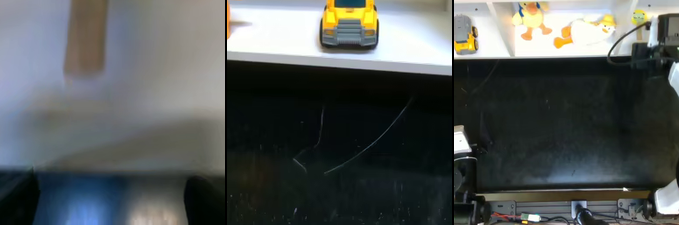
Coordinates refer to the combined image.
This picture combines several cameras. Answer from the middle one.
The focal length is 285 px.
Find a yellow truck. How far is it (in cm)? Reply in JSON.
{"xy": [350, 8], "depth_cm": 28.6}
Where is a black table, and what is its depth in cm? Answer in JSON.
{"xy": [320, 147], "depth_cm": 31.4}
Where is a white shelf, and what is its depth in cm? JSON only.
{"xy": [276, 42], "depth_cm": 32.9}
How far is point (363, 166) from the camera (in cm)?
29.0
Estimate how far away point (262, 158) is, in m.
0.302
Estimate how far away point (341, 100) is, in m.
0.386
